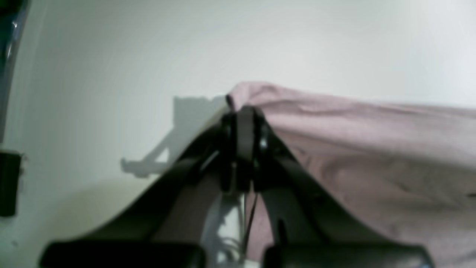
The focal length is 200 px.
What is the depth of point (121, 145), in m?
0.247
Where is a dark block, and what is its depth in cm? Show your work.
Position in the image: (9, 182)
Endpoints: (10, 152), (10, 216)
Span in pixels = 216 − 152 = 64 px
Physical span ≈ 7.8 cm
Depth = focal length × physical span / span in pixels = 200 × 7.8 / 64 = 24.4 cm
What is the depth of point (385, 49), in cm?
22.3
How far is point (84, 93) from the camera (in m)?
0.267
